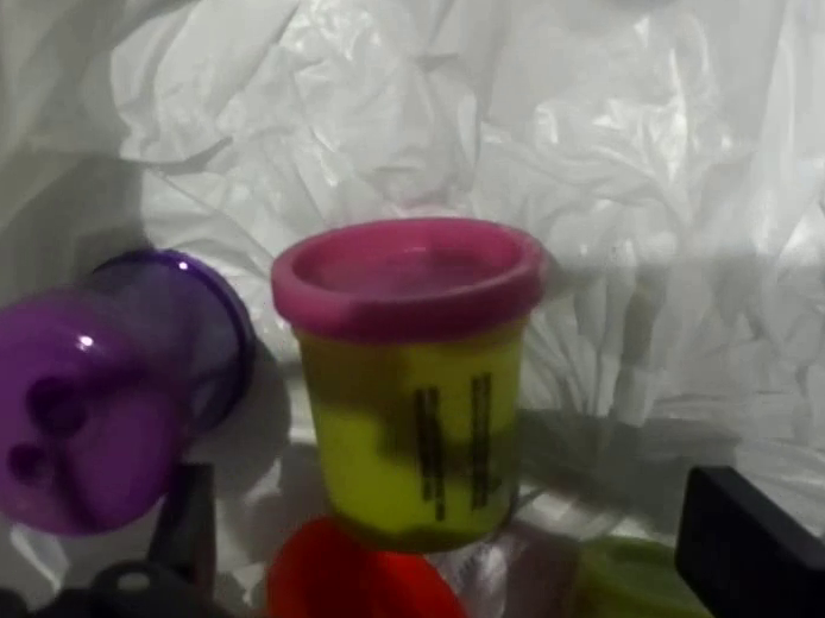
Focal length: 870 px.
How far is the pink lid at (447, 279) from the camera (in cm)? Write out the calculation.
Physical size ≈ 4.6 cm
Edge pixels: (272, 283), (543, 277)
Size in the image = sqrt((543 - 272)^2 + (283 - 277)^2) = 271 px
Depth = focal length * physical size / size in the image = 870 * 4.6 / 271 = 14.8 cm
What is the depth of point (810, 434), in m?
0.179
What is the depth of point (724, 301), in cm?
17.6
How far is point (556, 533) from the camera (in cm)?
19.7
